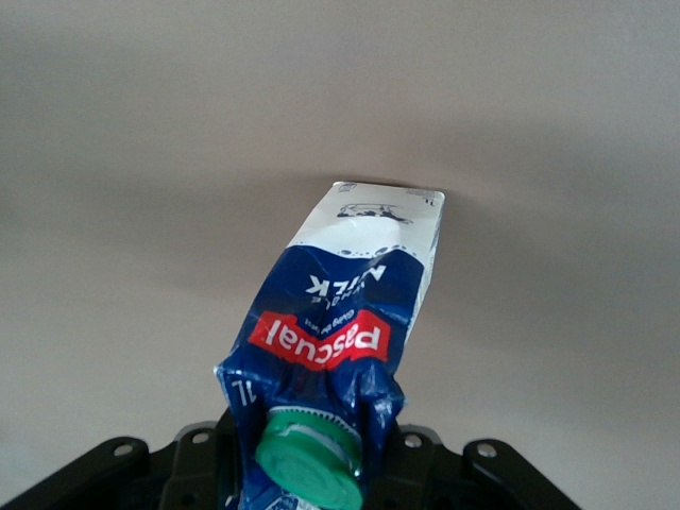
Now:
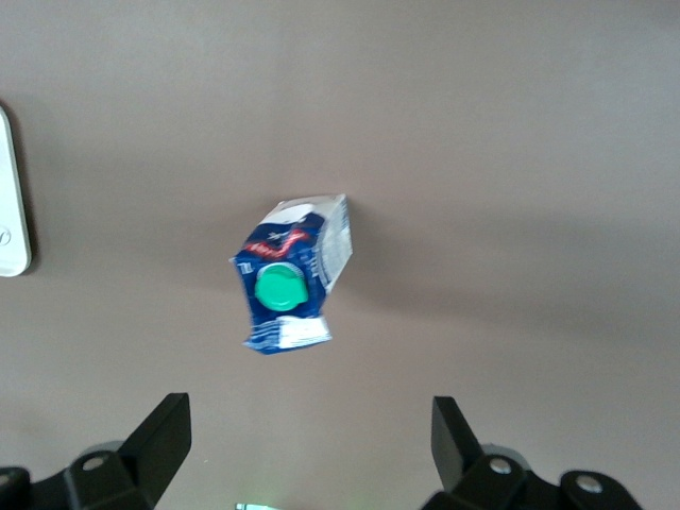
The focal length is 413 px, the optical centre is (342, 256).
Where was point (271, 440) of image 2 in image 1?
hidden
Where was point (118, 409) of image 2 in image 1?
[100, 423]
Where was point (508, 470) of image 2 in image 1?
on the gripper
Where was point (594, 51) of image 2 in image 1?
out of view
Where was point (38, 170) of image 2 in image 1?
out of view
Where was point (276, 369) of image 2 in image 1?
hidden
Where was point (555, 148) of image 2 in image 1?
out of view
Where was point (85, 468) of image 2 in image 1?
on the gripper
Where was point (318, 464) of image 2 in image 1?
hidden
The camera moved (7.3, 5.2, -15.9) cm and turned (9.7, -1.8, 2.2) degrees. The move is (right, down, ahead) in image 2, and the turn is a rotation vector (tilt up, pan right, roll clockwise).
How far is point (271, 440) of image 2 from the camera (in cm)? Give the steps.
Same point in image 1: hidden, so can't triangulate
Depth by eye ~ 57.4 cm
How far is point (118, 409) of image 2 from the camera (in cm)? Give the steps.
Same point in image 1: (100, 423)
Lens distortion: small
Corrected for the turn = (100, 423) rotated by (-9.7, 1.8, -2.2) degrees = (105, 517)
Disparity in y = 517 - 409 = 108 px
Pixels from centre = 517 - 256 = 261 px
Depth = (focal length * move down - pixels from centre * move ahead) / disparity = (413 * 5.2 - 261 * (-15.9)) / 108 = (2147.6 - (-4149.9)) / 108 = 6297.5 / 108 = 58.3 cm
